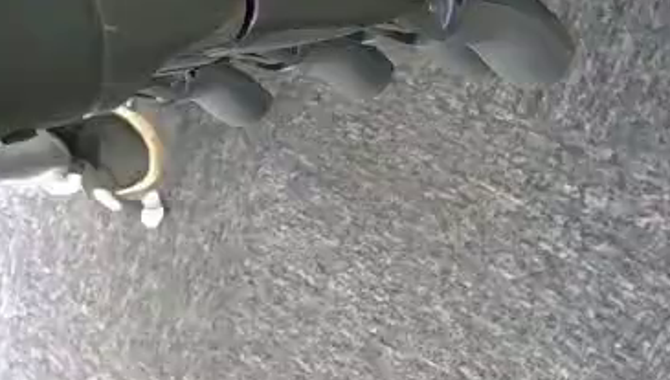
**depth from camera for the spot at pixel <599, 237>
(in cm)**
Around 63.8 centimeters.

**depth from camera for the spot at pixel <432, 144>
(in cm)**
Around 75.7 centimeters.

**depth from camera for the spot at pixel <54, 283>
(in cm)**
Around 114.8 centimeters.

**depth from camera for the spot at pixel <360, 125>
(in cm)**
Around 81.7 centimeters.

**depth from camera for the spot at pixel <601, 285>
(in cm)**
Around 63.0 centimeters.

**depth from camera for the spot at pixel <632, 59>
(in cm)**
Around 64.3 centimeters.

